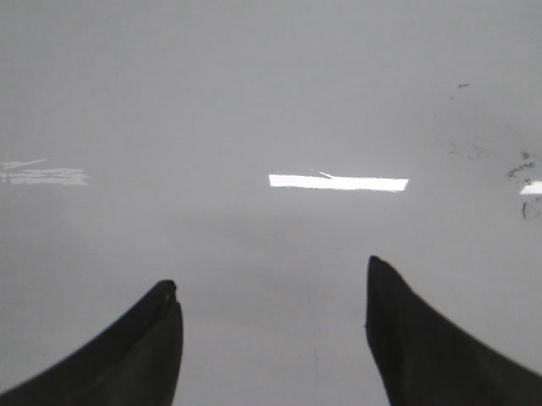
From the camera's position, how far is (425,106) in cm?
37.5

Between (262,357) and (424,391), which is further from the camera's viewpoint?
(262,357)

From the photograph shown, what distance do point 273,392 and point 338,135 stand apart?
9.30 inches

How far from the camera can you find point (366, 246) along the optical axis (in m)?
0.372

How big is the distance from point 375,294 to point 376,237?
275mm

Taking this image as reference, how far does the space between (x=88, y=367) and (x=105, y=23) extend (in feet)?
1.270

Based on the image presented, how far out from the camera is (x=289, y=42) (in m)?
0.382

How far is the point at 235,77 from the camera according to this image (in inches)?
15.12

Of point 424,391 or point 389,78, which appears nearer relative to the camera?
point 424,391

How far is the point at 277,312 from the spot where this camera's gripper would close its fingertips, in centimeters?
26.8

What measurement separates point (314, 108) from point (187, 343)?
24.2 centimetres

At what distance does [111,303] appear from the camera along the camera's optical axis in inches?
15.07

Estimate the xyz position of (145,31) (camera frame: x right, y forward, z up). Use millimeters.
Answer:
(-114, 388, 149)

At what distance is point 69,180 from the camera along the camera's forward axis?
0.390 m

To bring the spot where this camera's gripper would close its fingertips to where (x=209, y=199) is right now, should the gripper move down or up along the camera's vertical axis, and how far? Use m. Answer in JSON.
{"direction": "up", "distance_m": 0.026}

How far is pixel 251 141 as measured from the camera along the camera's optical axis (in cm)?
38.2

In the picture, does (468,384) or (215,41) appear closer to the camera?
(468,384)

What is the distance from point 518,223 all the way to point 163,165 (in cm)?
32.0

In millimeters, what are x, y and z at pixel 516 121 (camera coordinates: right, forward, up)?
(218, 371, 63)

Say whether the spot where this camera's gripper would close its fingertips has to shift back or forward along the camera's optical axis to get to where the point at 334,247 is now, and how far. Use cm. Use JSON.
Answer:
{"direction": "forward", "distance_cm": 25.7}

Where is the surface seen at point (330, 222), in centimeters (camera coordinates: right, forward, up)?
(5.6, 37.4, -2.6)

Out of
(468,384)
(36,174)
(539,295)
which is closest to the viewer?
(468,384)

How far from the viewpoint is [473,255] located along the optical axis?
0.366 metres

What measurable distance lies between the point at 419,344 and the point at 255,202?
301 millimetres

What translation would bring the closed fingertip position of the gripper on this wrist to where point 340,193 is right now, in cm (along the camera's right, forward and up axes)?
(6.2, 25.9, 3.2)

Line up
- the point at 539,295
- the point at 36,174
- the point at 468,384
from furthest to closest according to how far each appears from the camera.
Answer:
the point at 36,174 → the point at 539,295 → the point at 468,384

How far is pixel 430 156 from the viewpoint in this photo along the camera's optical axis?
373 mm
